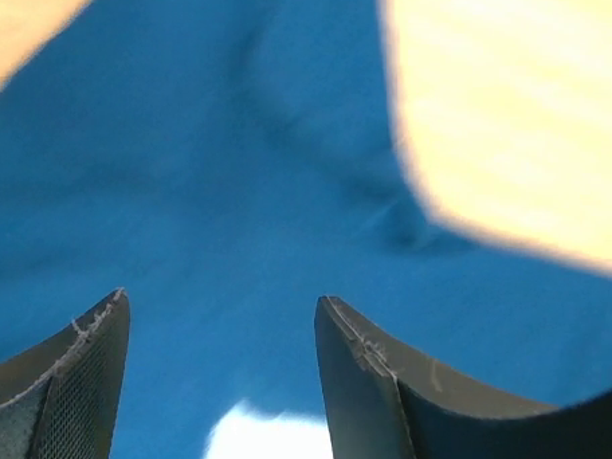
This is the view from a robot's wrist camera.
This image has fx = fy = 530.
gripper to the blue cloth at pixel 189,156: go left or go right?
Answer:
left
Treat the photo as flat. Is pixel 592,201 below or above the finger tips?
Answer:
above
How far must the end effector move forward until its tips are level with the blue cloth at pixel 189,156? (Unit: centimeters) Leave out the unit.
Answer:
9.6
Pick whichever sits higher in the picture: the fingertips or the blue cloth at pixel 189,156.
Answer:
the blue cloth at pixel 189,156
